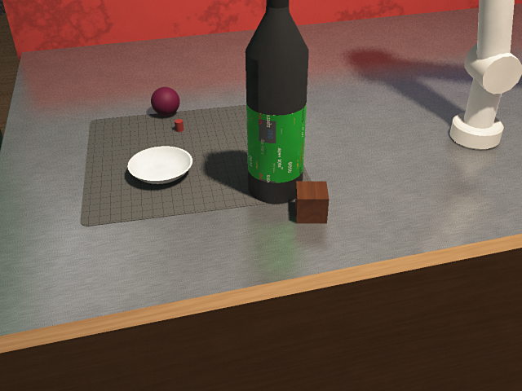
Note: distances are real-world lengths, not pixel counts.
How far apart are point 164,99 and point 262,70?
0.38 m

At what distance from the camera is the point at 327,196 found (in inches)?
31.73

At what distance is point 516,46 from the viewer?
1400mm

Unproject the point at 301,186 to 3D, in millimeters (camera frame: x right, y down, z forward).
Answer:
(60, -14, 828)

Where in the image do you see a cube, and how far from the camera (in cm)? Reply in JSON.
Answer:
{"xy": [311, 202], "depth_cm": 80.5}

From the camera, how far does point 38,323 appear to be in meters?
0.67

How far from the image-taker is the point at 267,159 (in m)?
0.82

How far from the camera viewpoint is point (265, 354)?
576 mm

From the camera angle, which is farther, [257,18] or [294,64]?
[257,18]

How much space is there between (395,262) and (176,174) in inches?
18.38

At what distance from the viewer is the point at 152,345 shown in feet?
1.72

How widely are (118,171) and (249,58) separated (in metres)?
0.33

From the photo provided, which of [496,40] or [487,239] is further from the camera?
[496,40]

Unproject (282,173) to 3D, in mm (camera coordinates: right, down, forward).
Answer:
(33, -34, 834)

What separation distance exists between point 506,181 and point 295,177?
0.36 meters

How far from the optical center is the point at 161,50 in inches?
54.72

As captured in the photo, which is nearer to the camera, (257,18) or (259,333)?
(259,333)

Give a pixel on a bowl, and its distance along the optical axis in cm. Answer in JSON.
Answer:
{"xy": [160, 164], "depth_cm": 95.2}

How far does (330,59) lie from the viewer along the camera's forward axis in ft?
4.39
